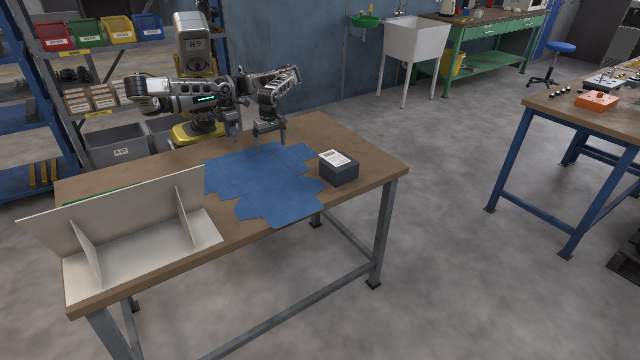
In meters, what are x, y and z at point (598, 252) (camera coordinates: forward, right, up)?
(2.134, 1.761, -0.459)

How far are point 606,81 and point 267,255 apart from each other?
237.4 cm

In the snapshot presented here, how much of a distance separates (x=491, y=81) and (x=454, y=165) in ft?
8.260

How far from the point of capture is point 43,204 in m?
2.404

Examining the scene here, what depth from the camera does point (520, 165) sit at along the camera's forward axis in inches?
116.25

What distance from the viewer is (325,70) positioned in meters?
3.718

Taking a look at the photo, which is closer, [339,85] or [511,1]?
[339,85]

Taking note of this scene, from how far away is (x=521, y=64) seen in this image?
521.4cm

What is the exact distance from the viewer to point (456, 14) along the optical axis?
4.124 meters

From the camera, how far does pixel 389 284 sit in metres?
1.903

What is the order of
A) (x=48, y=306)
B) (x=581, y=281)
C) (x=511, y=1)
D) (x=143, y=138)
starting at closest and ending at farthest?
1. (x=48, y=306)
2. (x=581, y=281)
3. (x=143, y=138)
4. (x=511, y=1)

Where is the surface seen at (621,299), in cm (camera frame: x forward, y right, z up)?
(185.3, 165.6, -65.6)

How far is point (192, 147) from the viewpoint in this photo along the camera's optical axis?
152.5cm

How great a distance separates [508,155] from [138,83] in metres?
2.111

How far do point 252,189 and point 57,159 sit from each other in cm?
223.0

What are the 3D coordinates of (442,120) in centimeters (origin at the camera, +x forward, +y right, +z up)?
(366.5, 133.1, 64.6)

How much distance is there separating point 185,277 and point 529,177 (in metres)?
2.719

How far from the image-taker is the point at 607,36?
17.401 feet

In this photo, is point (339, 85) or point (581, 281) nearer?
point (581, 281)

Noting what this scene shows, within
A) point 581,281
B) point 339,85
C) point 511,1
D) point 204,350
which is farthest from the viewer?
point 511,1

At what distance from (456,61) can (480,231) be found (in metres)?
2.606

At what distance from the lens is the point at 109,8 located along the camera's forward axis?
6021 mm

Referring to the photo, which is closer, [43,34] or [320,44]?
[43,34]
